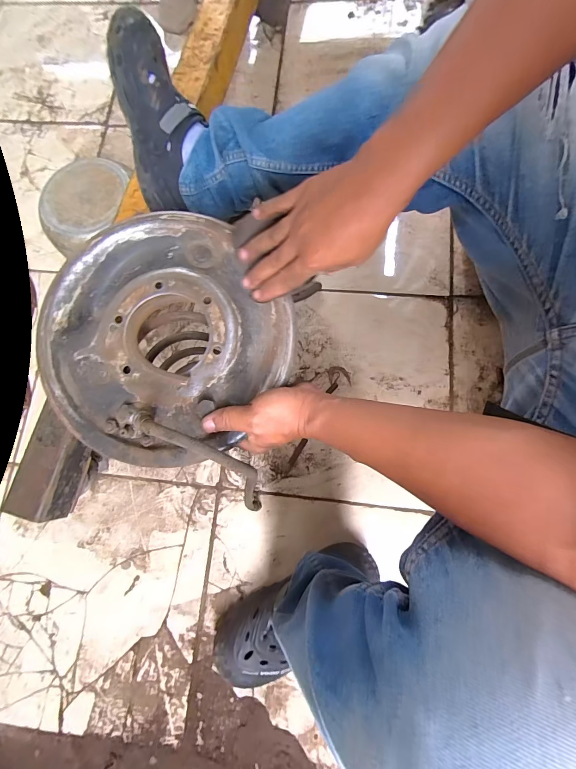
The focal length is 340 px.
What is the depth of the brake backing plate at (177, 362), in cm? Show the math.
Endpoints: (164, 212), (164, 468)
True size ≈ 26.7 cm
Size in pixels = 468 - 212 = 256 px
Depth = focal length × true size / size in pixels = 340 × 26.7 / 256 = 35.5 cm
